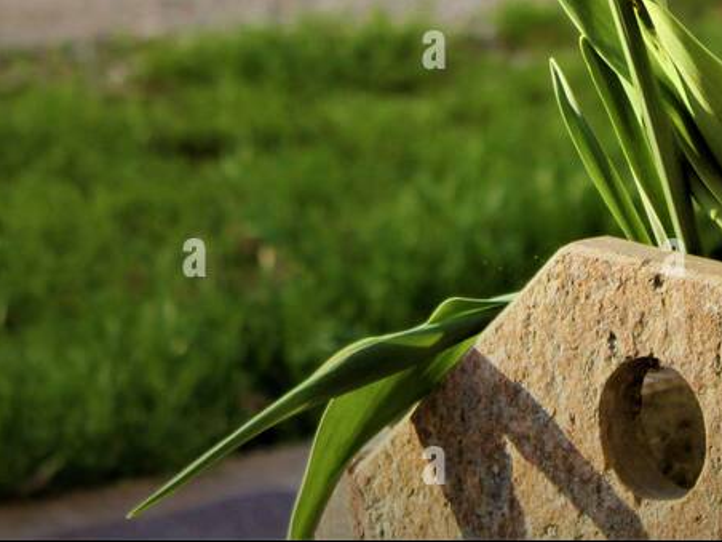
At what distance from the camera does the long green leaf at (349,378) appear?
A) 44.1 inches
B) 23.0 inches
A
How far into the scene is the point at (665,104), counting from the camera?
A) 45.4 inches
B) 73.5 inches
A
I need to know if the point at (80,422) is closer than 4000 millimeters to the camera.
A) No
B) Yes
B
